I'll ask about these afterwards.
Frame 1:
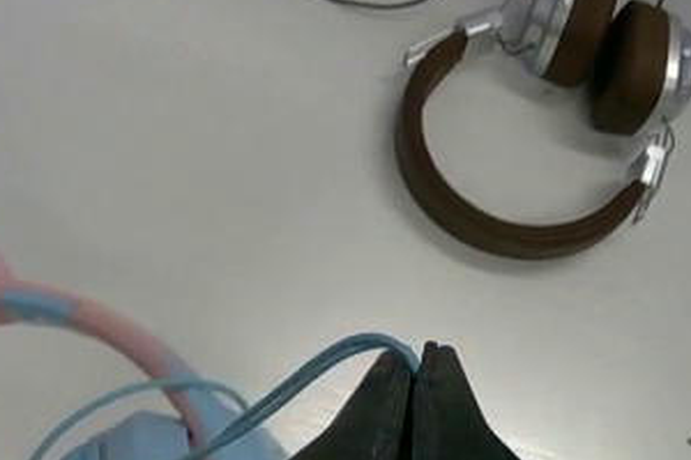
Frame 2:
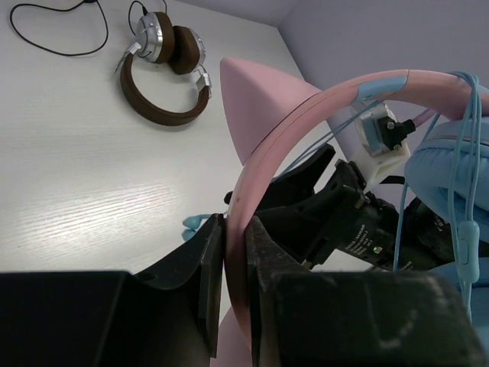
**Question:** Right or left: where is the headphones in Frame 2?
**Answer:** left

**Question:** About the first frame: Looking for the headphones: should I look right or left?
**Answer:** right

